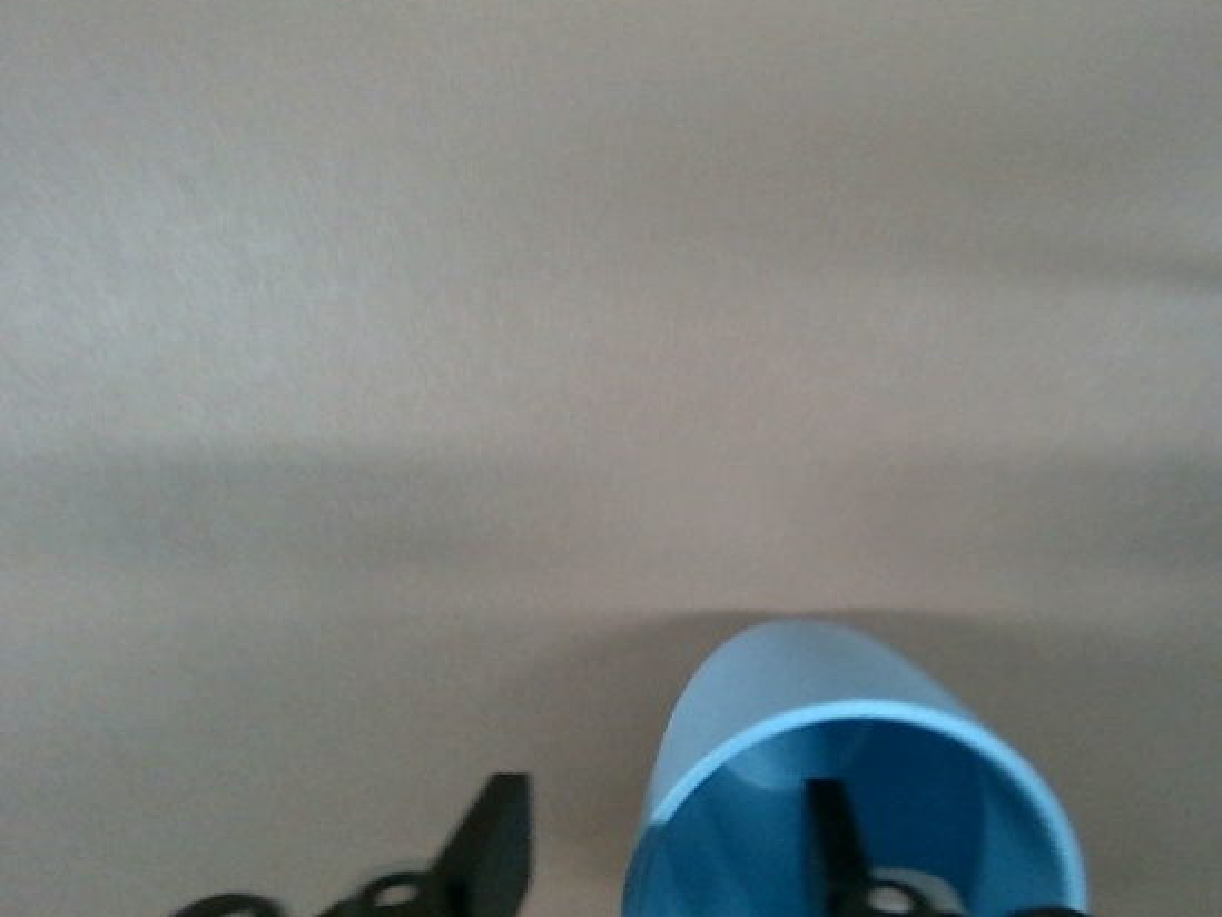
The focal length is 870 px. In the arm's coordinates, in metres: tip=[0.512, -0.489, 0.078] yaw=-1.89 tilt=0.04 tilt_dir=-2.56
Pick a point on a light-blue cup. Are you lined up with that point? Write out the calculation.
Light-blue cup: pixel (860, 751)
Going straight down, the gripper lands at: (665, 854)
Offset right in the image ~ 0.051 m
Offset up in the image ~ -0.007 m, after correcting for the viewing angle (in raw pixels, the point is above the landing spot)
Image right, in the arm's axes = (cos(yaw), sin(yaw)) = (cos(-1.89), sin(-1.89)) = (-0.314, -0.949)
Image up, in the arm's axes = (-sin(yaw), cos(yaw)) = (0.949, -0.314)
Move = offset right * image right + offset up * image up = 0.051 * (-0.314, -0.949) + (-0.007) * (0.949, -0.314) = (-0.023, -0.046) m
New position = tip + move = (0.512, -0.489) + (-0.023, -0.046) = (0.489, -0.535) m
Distance to move = sqrt((-0.023)**2 + (-0.046)**2) = 0.051 m
Lined up (within 0.02 m)? 0.051 >= 0.02, so no
